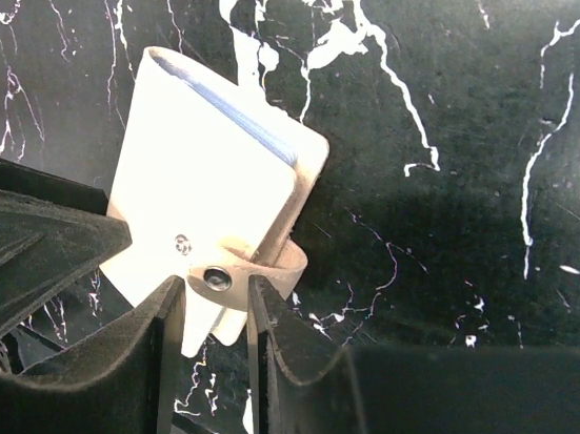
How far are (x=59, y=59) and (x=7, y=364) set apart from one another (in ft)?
0.86

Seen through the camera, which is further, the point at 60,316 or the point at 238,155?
the point at 60,316

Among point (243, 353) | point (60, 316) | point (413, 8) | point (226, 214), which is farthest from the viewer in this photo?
point (60, 316)

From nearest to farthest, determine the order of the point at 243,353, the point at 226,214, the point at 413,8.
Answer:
the point at 413,8
the point at 226,214
the point at 243,353

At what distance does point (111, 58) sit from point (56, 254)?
0.09 meters

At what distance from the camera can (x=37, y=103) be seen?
21.8cm

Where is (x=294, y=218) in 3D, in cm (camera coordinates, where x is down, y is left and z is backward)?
(0.0, -0.1, -15.8)

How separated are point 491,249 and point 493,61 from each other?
0.168 ft

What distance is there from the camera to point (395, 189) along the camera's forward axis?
145 mm

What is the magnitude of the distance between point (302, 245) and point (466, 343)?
6.2cm

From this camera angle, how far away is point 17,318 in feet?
0.51

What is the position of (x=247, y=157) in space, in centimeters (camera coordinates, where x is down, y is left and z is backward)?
(-1.9, 1.4, -14.5)

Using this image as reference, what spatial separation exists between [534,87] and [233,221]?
92 millimetres

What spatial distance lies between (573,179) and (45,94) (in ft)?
0.71

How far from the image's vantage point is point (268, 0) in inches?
5.71

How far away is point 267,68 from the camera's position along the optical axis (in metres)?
0.15

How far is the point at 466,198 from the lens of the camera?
0.14m

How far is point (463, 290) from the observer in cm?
14.5

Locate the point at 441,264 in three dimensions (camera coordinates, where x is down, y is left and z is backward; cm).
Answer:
(1.5, -4.6, -14.6)

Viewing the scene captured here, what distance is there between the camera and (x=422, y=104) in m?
0.13

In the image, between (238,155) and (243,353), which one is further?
(243,353)

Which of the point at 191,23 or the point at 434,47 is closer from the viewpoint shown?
the point at 434,47

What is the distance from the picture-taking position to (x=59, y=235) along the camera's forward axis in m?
0.16
